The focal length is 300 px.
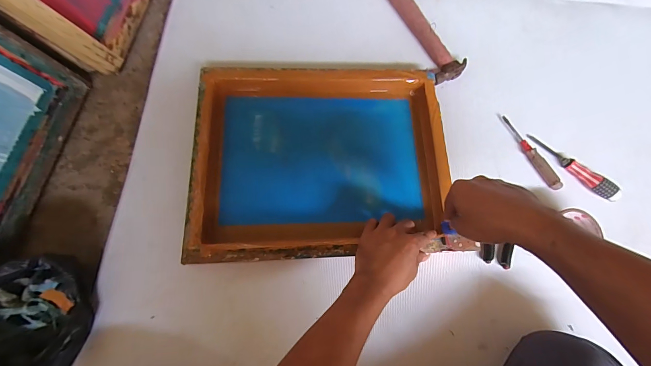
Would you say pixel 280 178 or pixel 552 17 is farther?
pixel 552 17

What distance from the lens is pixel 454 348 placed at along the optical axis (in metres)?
0.495

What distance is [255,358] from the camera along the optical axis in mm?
478

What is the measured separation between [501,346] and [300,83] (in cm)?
56.9

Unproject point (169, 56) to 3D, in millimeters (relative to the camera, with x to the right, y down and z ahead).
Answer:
(-301, -244, 586)

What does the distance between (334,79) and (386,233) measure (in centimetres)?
31.6

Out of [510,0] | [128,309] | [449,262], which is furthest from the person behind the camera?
[510,0]

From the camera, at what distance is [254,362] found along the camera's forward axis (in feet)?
1.559

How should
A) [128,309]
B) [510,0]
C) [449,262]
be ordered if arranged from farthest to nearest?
[510,0], [449,262], [128,309]

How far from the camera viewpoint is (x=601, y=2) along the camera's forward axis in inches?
28.19

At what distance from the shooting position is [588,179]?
1.850 feet

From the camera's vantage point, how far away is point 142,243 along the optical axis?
49.1 centimetres

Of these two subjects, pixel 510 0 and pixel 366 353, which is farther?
pixel 510 0

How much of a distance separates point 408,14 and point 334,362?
65.9cm

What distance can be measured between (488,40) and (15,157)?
0.939 meters

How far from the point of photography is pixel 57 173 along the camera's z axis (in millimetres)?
543

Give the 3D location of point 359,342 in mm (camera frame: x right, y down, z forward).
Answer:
(39, 184, 353)

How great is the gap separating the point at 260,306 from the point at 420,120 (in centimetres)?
44.7

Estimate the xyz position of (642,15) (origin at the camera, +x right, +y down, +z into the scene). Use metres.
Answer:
(0.735, -0.387, 0.705)

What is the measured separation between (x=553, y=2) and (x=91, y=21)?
98.9 cm

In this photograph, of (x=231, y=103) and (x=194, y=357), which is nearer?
(x=194, y=357)

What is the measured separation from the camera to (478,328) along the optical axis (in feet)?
1.664

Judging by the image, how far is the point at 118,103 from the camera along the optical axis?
1.949ft
